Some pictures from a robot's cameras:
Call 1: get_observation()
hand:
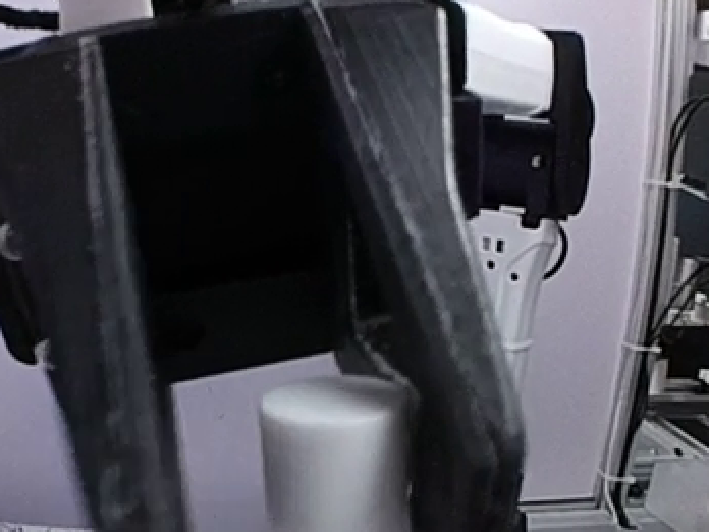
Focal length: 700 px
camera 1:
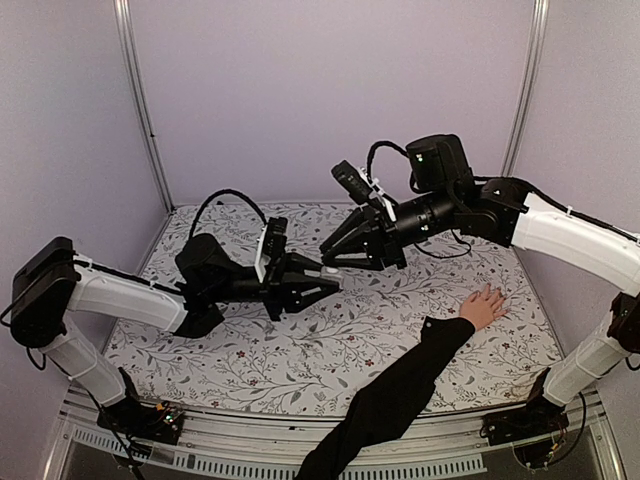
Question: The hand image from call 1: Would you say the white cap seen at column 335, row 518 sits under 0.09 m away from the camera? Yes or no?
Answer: yes

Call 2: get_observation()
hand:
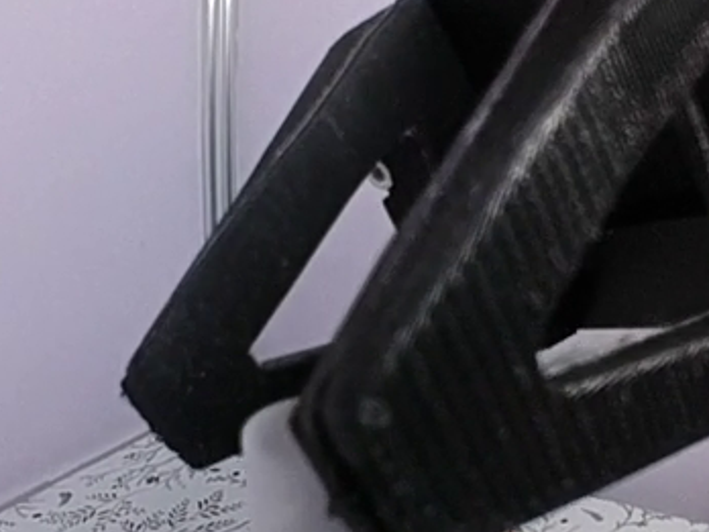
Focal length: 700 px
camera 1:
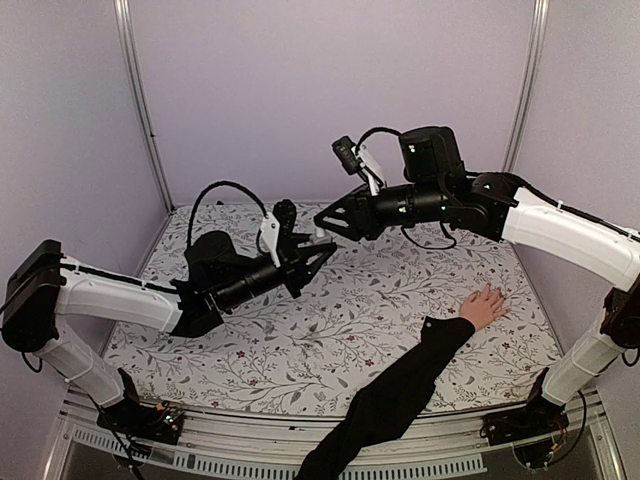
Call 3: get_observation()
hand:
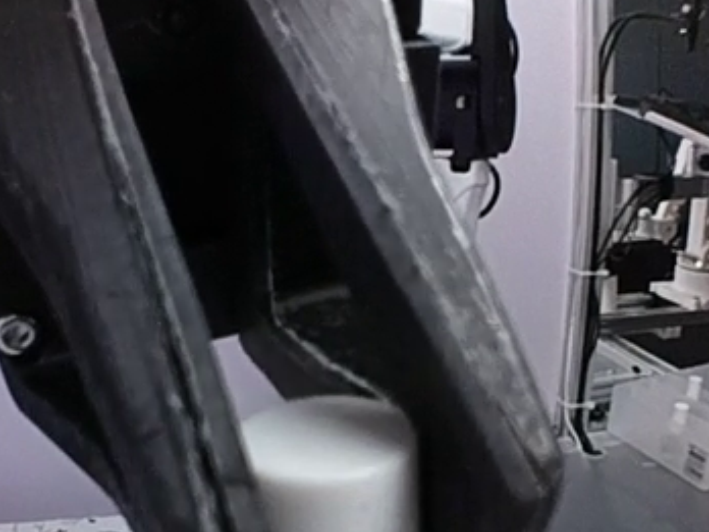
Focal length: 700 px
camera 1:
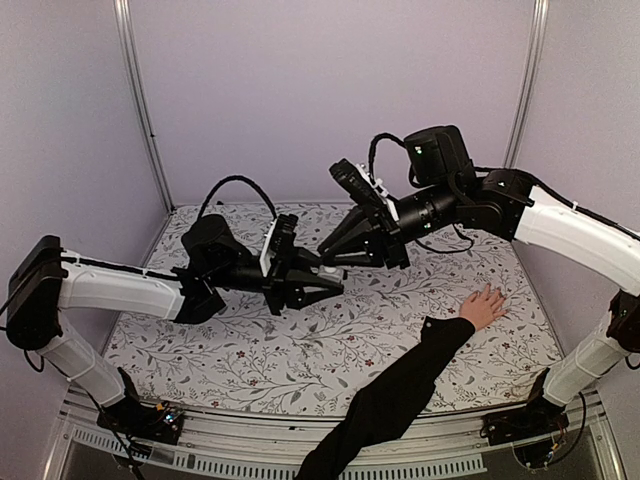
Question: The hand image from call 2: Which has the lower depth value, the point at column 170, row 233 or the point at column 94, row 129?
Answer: the point at column 94, row 129

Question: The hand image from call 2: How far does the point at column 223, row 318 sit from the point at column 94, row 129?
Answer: about 0.670 m

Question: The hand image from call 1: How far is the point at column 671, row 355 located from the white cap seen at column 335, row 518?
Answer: about 1.352 m

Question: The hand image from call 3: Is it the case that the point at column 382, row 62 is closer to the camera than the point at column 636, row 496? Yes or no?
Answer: yes

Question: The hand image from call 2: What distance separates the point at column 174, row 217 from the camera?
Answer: about 0.808 m

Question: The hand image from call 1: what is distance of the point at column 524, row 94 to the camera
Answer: about 0.409 m

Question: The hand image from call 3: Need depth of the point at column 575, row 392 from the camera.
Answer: about 0.772 m

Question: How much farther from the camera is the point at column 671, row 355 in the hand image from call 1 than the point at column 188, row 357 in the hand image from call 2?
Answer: 1.176 m

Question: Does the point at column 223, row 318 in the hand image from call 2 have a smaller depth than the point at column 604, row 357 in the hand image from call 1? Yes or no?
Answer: yes

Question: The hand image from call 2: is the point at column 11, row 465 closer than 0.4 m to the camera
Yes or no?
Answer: no

